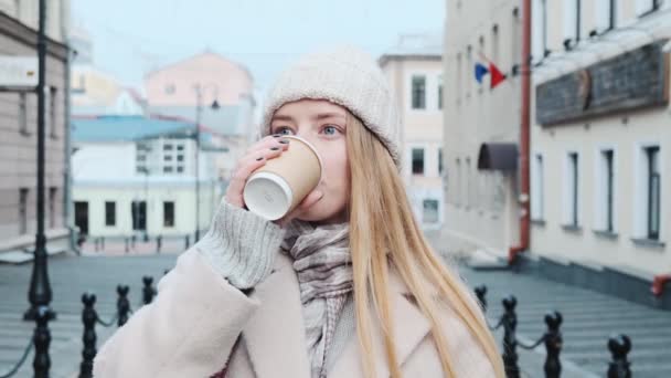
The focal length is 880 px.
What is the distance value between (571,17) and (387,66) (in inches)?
1311

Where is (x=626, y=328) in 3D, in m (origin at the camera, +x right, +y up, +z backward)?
(3.94, -1.89, -11.92)

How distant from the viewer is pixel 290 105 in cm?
218

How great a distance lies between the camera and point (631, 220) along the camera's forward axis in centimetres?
1583

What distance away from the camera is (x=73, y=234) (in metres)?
30.0

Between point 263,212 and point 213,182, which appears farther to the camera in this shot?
point 213,182

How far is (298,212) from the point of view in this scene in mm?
2100

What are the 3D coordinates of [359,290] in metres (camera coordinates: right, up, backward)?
(0.06, -0.24, -2.10)

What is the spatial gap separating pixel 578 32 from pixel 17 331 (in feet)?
42.7

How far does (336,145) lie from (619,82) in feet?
49.4

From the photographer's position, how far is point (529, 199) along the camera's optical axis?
2295 cm

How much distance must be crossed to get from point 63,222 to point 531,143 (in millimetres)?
16144

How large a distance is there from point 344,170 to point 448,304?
423 millimetres

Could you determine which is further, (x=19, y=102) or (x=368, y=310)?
(x=19, y=102)

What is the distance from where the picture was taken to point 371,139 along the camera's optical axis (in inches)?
86.4

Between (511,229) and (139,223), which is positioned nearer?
(511,229)

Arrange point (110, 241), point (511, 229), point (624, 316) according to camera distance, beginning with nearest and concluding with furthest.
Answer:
point (624, 316)
point (511, 229)
point (110, 241)

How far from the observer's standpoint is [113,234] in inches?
2263

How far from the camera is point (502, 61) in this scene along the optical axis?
2566 centimetres

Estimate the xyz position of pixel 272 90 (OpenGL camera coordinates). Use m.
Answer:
(-0.16, 0.25, -2.26)

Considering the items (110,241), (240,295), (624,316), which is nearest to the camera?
(240,295)

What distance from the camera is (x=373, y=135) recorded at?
221cm

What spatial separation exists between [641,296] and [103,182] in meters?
47.4
